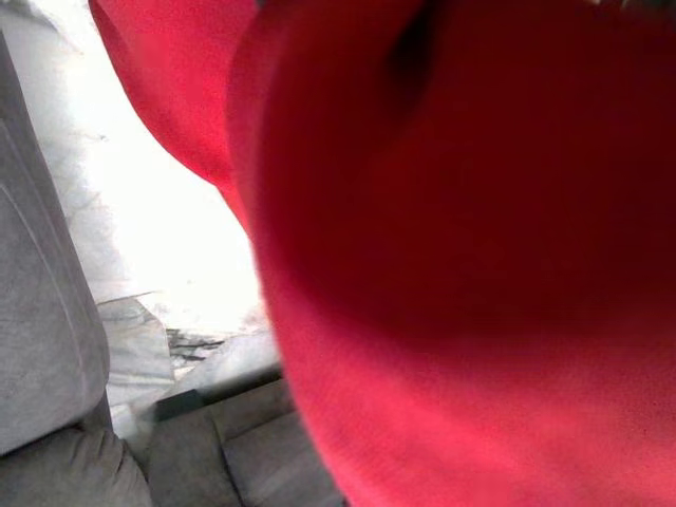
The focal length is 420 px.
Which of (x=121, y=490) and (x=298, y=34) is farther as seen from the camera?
(x=121, y=490)

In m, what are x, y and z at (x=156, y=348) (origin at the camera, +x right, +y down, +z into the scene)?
(-0.512, 0.266, 1.160)

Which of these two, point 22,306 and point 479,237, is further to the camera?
point 22,306

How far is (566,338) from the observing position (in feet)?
0.17

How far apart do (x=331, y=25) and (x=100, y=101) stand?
765 millimetres

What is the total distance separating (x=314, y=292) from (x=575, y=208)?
4.1 cm

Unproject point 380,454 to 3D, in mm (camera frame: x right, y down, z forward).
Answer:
(6, 31, 63)

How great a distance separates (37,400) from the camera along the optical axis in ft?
1.54

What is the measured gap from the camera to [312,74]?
2.81 inches

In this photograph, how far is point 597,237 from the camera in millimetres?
56

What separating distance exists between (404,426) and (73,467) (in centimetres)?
60.1

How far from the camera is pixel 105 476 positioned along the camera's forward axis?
519 millimetres

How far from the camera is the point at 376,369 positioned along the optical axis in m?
0.06

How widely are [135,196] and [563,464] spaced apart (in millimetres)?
901

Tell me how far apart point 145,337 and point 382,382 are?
1189 millimetres

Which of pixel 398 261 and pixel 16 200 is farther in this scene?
pixel 16 200

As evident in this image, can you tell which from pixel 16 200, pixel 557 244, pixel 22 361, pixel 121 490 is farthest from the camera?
pixel 121 490

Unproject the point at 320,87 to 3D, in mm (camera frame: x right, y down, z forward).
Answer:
(-3, -29, 72)

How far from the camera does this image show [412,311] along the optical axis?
0.209 feet

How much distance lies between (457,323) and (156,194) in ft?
2.91

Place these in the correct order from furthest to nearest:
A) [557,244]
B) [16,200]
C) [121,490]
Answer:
[121,490], [16,200], [557,244]

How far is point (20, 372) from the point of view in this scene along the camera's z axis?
0.43 metres

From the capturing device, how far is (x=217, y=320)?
1211 mm
